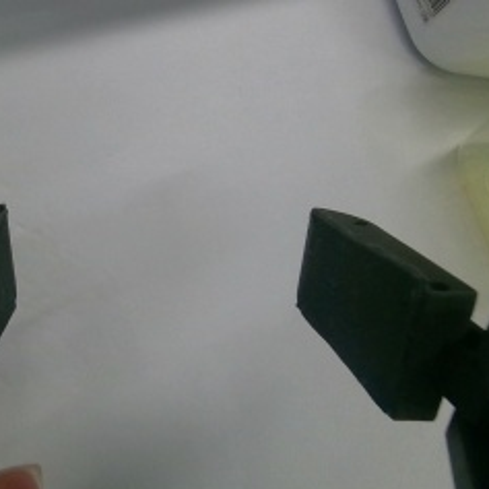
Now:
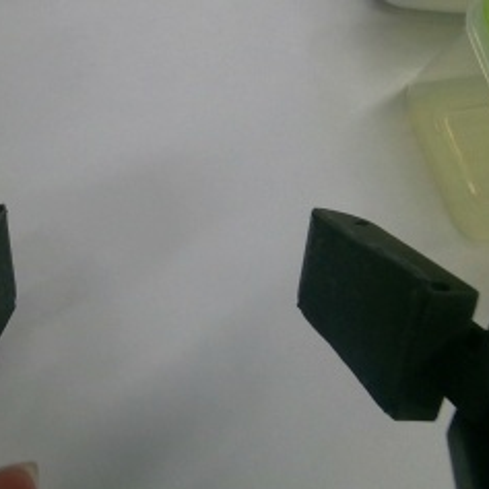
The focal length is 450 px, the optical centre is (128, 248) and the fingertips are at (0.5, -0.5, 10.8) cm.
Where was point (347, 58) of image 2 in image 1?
[397, 118]
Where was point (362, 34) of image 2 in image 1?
[413, 95]
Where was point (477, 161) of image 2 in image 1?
out of view
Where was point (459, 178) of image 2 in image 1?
out of view
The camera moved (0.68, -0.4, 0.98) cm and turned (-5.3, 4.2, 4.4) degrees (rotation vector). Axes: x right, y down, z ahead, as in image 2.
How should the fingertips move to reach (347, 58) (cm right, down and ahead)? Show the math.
Same point in image 1: (397, 118)
Lens distortion: small
Corrected for the turn = (397, 118) rotated by (5.3, -4.2, -4.4) degrees = (350, 59)
Disparity in x = 350 - 347 = 3 px, too small to triangulate
Estimated depth: about 21.1 cm
Right of the camera: about 10.4 cm
Down from the camera: about -9.0 cm
From the fingertips = (right, down, depth) - fingertips = (10.4, -9.0, 21.1) - (0.5, -0.5, 10.8) = (9.9, -8.5, 10.3) cm
Between the fingers? no
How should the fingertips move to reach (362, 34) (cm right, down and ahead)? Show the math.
Same point in image 1: (413, 95)
Lens distortion: small
Corrected for the turn = (413, 95) rotated by (5.3, -4.2, -4.4) degrees = (365, 34)
Disparity in x = 365 - 362 = 3 px, too small to triangulate
Estimated depth: about 21.8 cm
Right of the camera: about 11.5 cm
Down from the camera: about -10.5 cm
From the fingertips = (right, down, depth) - fingertips = (11.5, -10.5, 21.8) - (0.5, -0.5, 10.8) = (11.0, -10.0, 11.0) cm
Between the fingers? no
